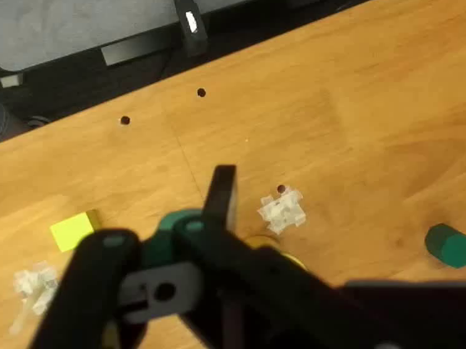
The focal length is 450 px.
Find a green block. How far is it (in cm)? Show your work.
Position in the image: (450, 244)
Opposite edges: (441, 261), (457, 231)
Apparent span = √((457 - 441)² + (261 - 231)²) = 34 px
Physical span ≈ 3.6 cm
Distance from the camera = focal length · physical span / apparent span = 450 · 3.6 / 34 = 47.6 cm
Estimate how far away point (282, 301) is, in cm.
8.2
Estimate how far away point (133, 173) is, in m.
0.457
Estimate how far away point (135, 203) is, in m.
0.459
